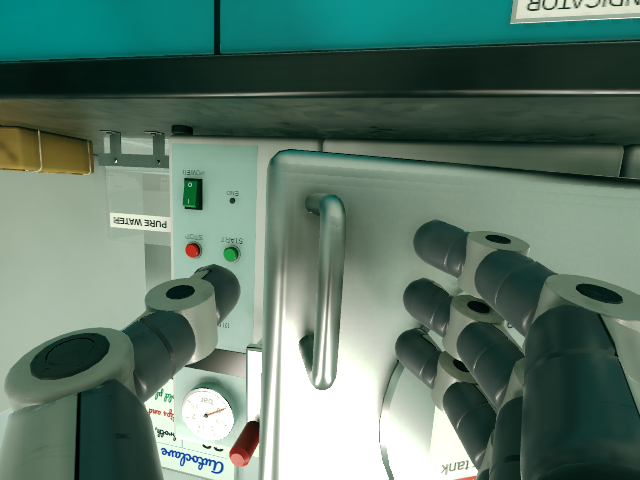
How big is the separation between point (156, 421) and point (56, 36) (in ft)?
4.434

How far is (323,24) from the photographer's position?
22.9 cm

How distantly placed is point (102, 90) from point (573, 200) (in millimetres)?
376

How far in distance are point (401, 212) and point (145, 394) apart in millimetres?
153

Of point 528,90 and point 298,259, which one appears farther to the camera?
point 528,90

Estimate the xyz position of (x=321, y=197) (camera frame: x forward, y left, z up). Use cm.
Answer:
(14.5, -0.1, 2.0)

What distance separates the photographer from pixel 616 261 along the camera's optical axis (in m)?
0.237

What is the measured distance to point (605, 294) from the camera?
0.264 feet

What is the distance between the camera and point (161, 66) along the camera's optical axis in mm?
251

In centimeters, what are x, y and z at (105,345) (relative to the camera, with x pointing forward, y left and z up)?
(9.1, 6.2, -3.1)

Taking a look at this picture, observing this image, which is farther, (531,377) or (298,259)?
(298,259)

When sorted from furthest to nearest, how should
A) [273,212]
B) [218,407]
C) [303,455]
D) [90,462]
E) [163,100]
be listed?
[218,407] > [163,100] > [303,455] > [273,212] > [90,462]

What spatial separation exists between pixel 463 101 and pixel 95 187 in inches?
34.14

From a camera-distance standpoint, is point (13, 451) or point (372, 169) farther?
point (372, 169)

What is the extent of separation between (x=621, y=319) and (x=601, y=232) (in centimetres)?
21.0

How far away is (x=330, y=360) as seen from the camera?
0.473 feet

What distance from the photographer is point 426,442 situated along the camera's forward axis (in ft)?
0.700

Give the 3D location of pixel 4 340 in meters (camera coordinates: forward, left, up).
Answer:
(0.618, 0.620, -0.198)

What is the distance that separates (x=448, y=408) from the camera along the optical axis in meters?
0.132

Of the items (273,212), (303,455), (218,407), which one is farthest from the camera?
(218,407)

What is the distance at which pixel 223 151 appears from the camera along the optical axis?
37.2cm

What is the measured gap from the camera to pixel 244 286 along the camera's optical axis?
0.391 meters

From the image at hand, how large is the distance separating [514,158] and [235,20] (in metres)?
0.280
